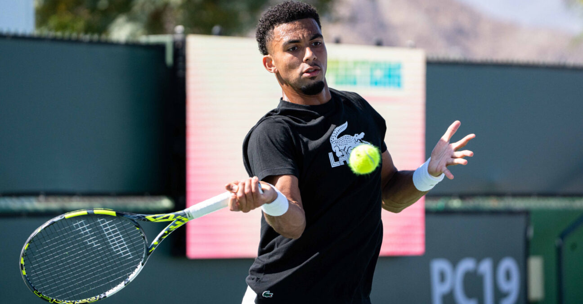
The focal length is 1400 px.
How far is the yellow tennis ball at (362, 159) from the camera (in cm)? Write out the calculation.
Edge pixels: (348, 159), (380, 159)
Physical size ≈ 14.3 cm
Size in pixels = 380 - 348 = 32 px
Depth = focal length * physical size / size in pixels = 1400 * 14.3 / 32 = 625.6 cm
